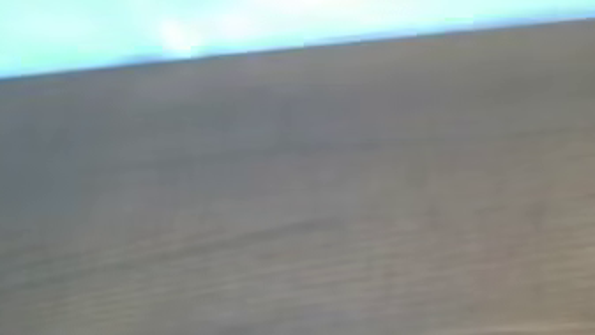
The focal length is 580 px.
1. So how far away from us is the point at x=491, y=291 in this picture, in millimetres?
approximately 449 millimetres
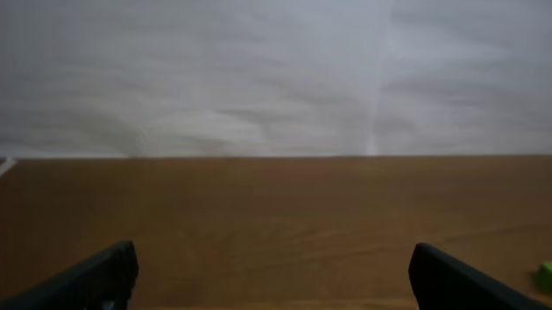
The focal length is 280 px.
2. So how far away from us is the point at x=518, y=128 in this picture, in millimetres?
approximately 667 millimetres
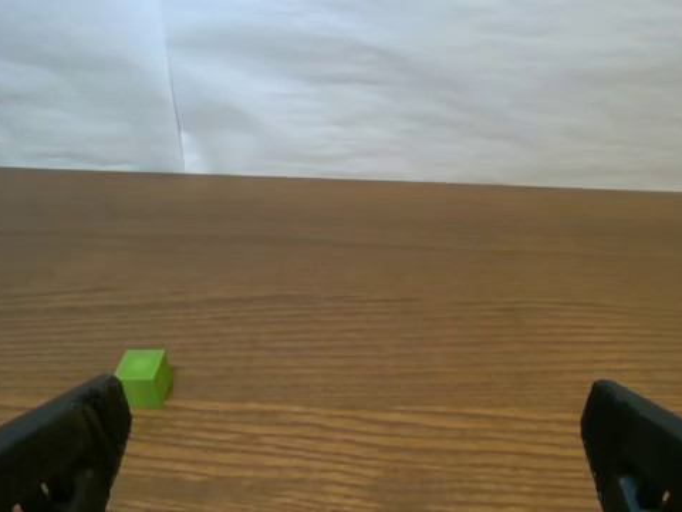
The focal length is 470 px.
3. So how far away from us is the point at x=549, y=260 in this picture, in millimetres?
approximately 467 millimetres
